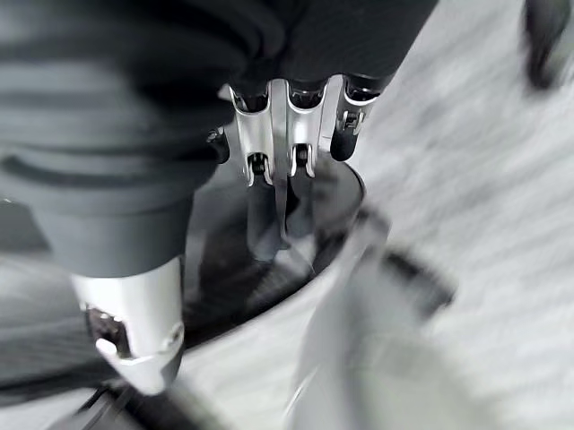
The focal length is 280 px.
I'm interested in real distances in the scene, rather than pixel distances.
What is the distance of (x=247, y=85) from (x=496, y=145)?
23.25 inches

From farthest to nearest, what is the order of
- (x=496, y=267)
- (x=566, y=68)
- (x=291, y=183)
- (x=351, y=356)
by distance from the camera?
(x=496, y=267) > (x=566, y=68) > (x=351, y=356) > (x=291, y=183)

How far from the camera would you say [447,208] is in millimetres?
564

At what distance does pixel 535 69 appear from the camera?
1.435ft

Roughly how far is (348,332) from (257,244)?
12.3cm

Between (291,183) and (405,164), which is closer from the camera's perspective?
(291,183)

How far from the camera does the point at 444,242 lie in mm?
592

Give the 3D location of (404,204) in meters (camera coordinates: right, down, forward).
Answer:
(0.272, -0.049, 0.587)

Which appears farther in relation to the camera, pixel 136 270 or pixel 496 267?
pixel 496 267

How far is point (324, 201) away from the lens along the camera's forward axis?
0.21m

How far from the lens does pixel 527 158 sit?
1.609 ft

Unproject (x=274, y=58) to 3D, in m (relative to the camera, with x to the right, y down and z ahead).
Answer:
(0.000, -0.038, 0.064)

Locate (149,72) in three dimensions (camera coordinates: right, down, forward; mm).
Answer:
(-19, -24, 44)

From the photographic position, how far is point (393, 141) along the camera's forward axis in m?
0.55

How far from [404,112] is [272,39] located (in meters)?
0.55

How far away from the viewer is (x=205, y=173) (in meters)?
0.06

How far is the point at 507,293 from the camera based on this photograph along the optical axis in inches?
23.40

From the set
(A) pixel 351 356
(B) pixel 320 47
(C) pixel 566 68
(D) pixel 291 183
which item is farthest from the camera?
(C) pixel 566 68

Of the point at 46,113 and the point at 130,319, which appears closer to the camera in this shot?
the point at 46,113

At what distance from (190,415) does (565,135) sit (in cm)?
122.3

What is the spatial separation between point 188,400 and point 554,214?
1098mm

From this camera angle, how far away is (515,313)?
0.61 m

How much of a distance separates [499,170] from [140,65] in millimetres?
640
